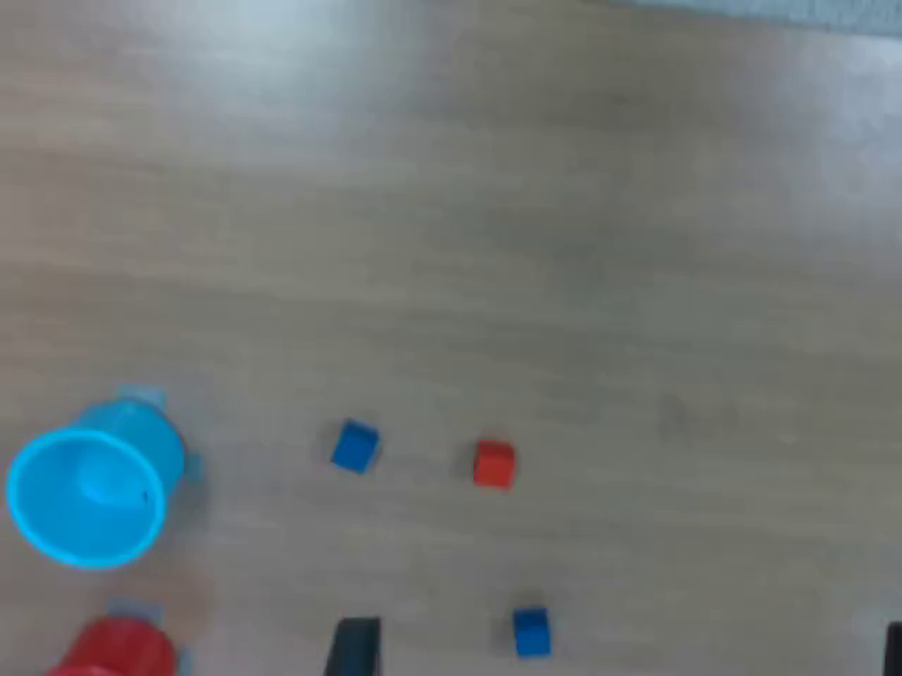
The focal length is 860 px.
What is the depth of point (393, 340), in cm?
59.9
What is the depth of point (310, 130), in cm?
55.6
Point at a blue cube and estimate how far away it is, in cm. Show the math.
Position in the image: (530, 620)
Opposite edges: (515, 632), (550, 632)
Apparent size = 550 − 515 = 35 px
Real size ≈ 2.6 cm
Depth = focal length × real size / apparent size = 860 × 2.6 / 35 = 63.9 cm
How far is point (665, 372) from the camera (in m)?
0.608
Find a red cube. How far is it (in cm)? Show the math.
Position in the image: (496, 458)
Opposite edges: (491, 487), (498, 441)
Apparent size = √((498 − 491)² + (487 − 441)²) = 47 px
Real size ≈ 3.4 cm
Depth = focal length × real size / apparent size = 860 × 3.4 / 47 = 62.2 cm
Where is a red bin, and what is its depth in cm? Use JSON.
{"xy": [117, 647], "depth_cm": 62.8}
